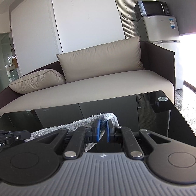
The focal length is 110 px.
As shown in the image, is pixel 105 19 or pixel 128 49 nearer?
pixel 128 49

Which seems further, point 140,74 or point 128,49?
point 128,49

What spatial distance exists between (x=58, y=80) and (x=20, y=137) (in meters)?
1.214

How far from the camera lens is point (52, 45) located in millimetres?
1484

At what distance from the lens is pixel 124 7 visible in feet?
4.482

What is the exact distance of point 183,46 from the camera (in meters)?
1.008

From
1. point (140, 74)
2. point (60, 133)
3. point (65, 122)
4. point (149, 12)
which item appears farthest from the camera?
point (149, 12)

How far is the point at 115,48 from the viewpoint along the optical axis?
106.5 cm

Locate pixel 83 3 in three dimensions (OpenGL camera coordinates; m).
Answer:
(-0.227, 1.350, -1.165)

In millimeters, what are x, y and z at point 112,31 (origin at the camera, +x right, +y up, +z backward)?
(178, 864, -1272)

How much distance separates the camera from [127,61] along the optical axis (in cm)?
108.4

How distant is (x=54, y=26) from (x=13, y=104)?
1.256 metres

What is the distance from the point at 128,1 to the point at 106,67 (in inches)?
54.33

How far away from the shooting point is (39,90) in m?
1.269

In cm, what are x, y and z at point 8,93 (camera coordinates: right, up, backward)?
(-143.3, 6.4, -135.9)

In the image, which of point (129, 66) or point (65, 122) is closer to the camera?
point (65, 122)

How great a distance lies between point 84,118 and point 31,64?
72.13 inches

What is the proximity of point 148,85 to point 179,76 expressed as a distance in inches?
37.43

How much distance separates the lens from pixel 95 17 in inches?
48.33

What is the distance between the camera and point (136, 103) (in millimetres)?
398

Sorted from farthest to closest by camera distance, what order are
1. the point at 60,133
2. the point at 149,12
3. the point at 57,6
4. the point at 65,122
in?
1. the point at 57,6
2. the point at 149,12
3. the point at 65,122
4. the point at 60,133

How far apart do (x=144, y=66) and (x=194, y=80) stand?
0.739m

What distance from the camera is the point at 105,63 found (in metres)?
1.125
